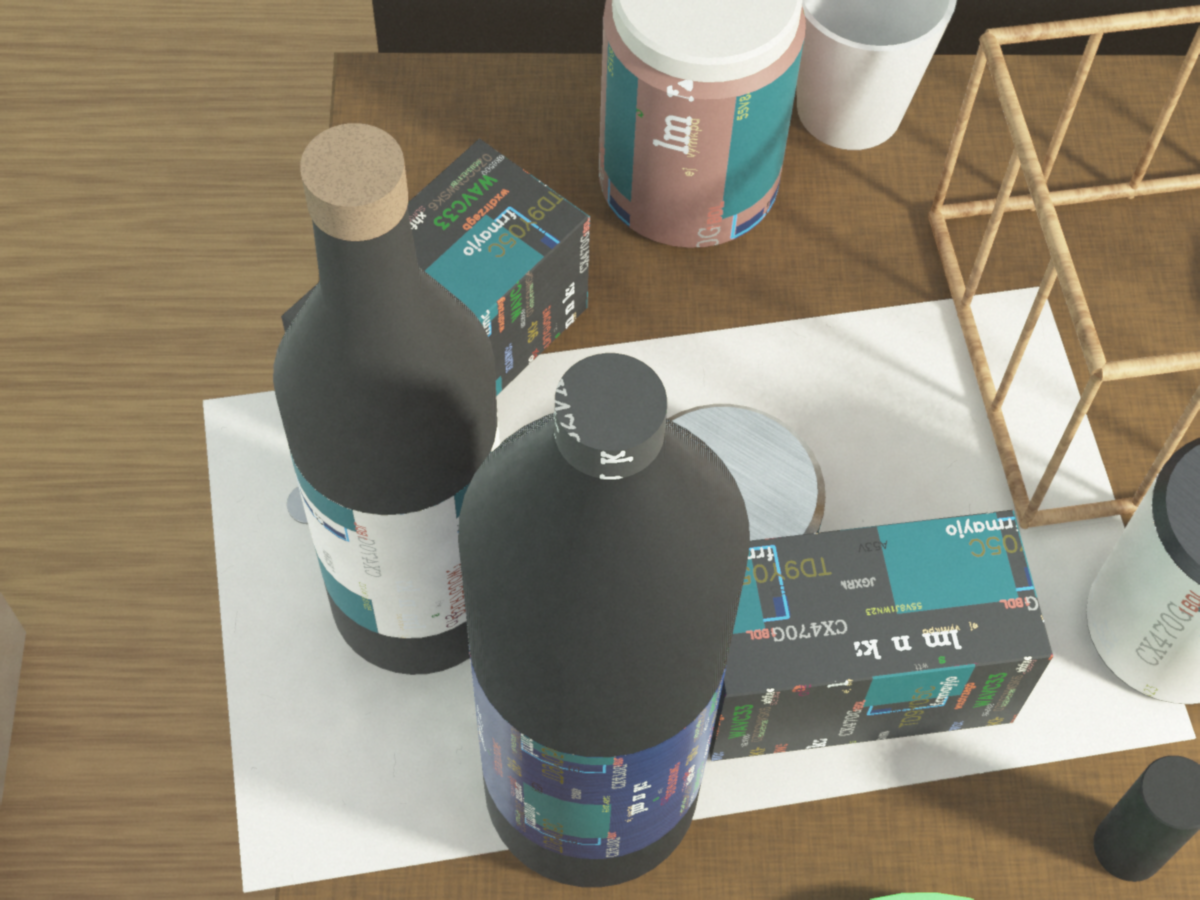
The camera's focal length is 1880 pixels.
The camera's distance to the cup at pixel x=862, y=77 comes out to 34.2 inches.
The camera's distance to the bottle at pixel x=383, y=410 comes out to 24.1 inches.
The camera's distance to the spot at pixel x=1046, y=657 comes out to 28.4 inches.
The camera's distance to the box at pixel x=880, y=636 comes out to 28.5 inches.
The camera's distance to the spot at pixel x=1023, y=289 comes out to 35.0 inches.
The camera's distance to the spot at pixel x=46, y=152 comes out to 73.6 inches.
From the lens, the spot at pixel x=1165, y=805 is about 27.4 inches away.
